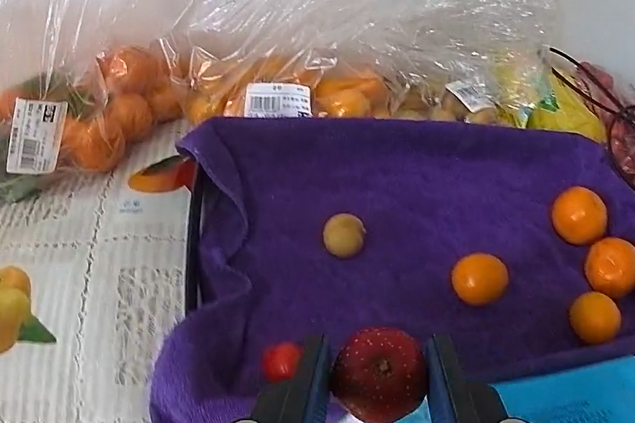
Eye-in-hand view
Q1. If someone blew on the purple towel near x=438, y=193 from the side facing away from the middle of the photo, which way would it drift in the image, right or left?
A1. left

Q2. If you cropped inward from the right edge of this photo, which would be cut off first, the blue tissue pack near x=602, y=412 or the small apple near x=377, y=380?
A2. the blue tissue pack

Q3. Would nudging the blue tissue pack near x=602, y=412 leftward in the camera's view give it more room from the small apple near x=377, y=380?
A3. no

